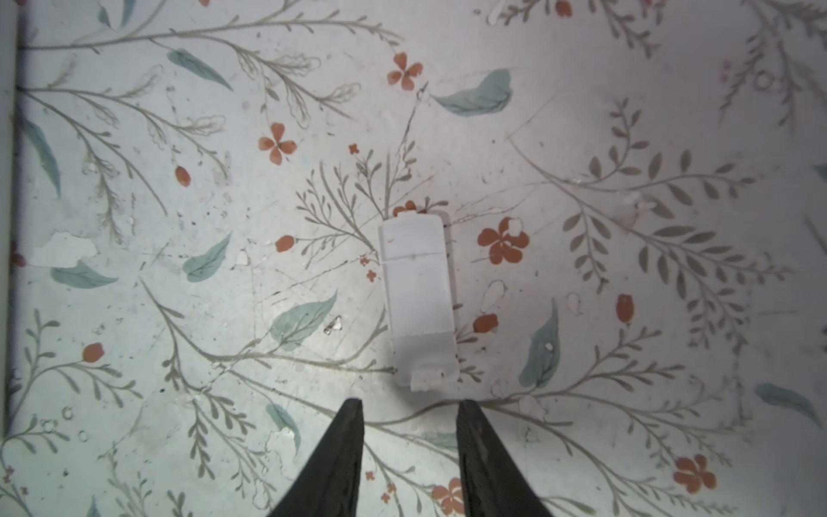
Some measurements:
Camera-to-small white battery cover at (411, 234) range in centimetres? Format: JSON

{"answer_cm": 11}

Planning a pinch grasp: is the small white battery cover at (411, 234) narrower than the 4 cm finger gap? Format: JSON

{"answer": true}

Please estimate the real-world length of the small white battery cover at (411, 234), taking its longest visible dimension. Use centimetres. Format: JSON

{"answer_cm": 6}

